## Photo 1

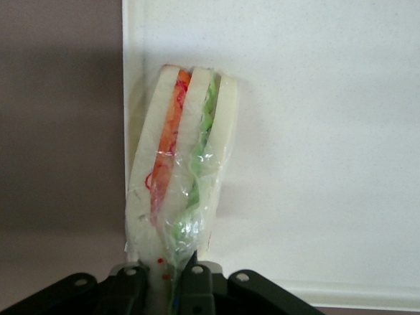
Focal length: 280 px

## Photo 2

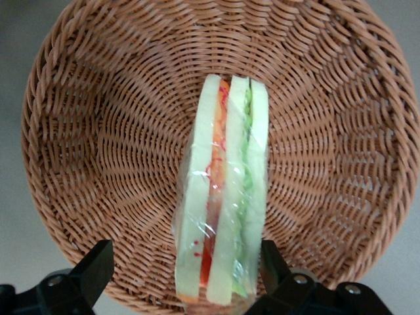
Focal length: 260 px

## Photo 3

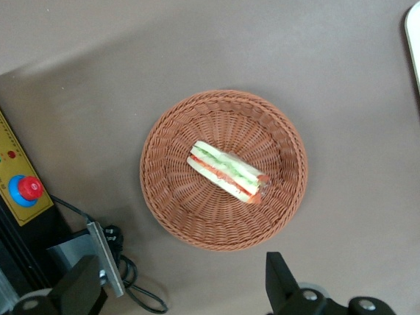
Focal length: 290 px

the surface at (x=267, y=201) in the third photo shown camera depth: 55.2 cm.
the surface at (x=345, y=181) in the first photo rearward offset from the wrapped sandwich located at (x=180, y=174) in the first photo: 9.1 cm.
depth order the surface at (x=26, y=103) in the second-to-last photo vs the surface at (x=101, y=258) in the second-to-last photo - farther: The surface at (x=26, y=103) in the second-to-last photo.
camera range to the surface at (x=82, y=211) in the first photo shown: 22.8 cm.
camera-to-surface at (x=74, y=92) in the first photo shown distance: 19.2 cm.
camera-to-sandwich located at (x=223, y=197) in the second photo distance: 15.0 cm.
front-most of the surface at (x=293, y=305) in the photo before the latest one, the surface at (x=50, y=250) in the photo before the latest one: The surface at (x=293, y=305) in the photo before the latest one.
